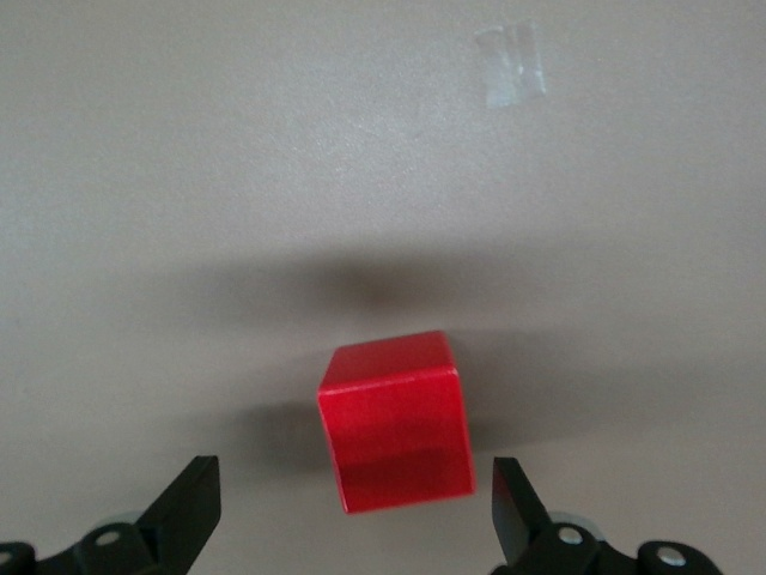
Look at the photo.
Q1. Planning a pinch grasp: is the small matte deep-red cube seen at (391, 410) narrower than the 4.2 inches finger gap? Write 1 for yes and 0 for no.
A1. 1

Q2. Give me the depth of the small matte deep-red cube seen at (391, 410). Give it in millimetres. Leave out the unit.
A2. 159

